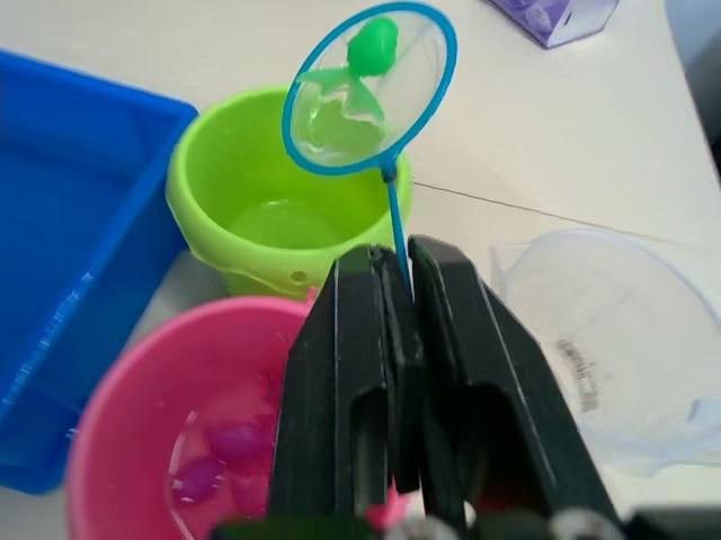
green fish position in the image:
<374, 46>
